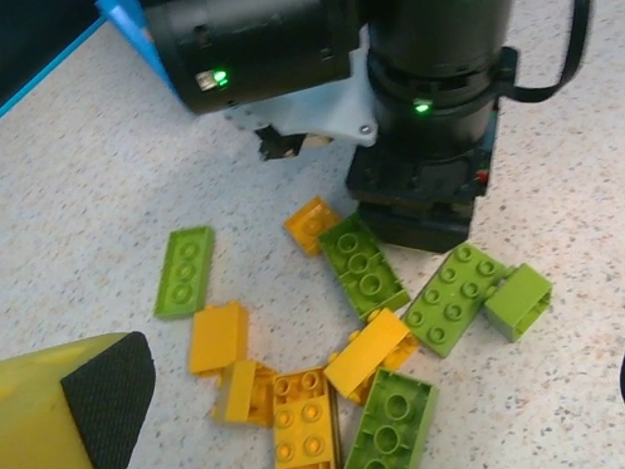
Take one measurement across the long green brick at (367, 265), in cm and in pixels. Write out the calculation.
Physical span ≈ 3.0 cm
Opposite edges: (341, 282), (384, 256)
Span in the image = √((384 − 341)² + (282 − 256)²) = 50 px
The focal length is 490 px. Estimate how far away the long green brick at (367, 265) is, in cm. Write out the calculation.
Depth = focal length × physical span / span in the image = 490 × 3.0 / 50 = 29.4 cm
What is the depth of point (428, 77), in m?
0.190
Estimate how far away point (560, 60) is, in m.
0.369
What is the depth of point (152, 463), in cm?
28.5
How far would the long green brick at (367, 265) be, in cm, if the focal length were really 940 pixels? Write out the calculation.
Depth = focal length × physical span / span in the image = 940 × 3.0 / 50 = 56.4 cm
